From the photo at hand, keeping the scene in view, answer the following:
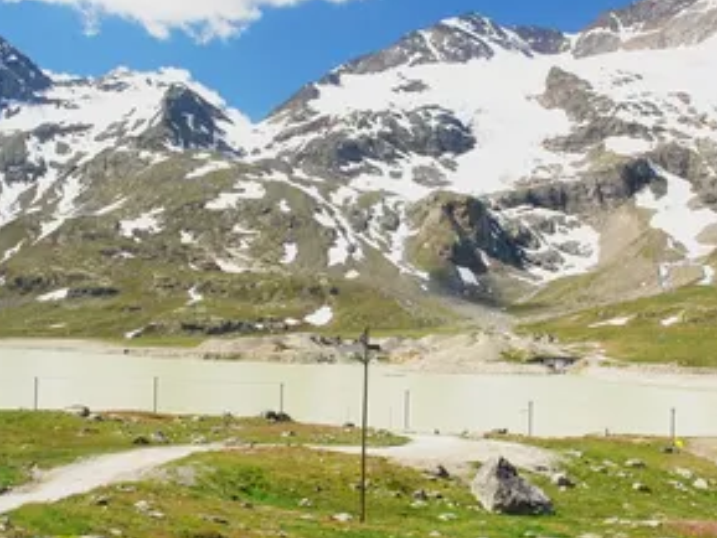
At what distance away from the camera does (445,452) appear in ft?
230

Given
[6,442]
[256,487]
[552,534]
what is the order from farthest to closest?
1. [6,442]
2. [256,487]
3. [552,534]

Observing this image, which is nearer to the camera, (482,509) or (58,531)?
(58,531)

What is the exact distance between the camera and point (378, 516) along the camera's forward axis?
4795 centimetres

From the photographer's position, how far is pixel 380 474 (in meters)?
56.5

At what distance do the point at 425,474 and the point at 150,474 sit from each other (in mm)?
19187

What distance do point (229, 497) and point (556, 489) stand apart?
23.0 metres

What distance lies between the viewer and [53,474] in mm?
51706

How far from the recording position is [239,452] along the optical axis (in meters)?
61.8

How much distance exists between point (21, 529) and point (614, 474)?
46.8 m

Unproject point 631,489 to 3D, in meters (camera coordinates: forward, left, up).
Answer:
(60.52, -19.65, -16.02)

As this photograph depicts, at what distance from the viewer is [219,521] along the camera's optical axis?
39242 mm

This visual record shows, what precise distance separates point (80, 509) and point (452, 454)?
123ft

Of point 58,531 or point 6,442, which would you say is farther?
point 6,442

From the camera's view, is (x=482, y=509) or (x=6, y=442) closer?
(x=482, y=509)

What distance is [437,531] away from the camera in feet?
142

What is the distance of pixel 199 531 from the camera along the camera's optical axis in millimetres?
35178

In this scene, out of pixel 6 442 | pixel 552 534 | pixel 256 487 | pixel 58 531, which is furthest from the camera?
pixel 6 442

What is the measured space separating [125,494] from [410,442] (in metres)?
38.7

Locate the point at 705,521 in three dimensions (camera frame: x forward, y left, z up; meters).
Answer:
(49.09, -20.27, -14.86)

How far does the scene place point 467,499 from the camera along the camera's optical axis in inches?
2103

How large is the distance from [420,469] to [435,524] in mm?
14167

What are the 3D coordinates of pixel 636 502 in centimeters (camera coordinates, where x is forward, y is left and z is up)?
(5676, -1876, -1586)
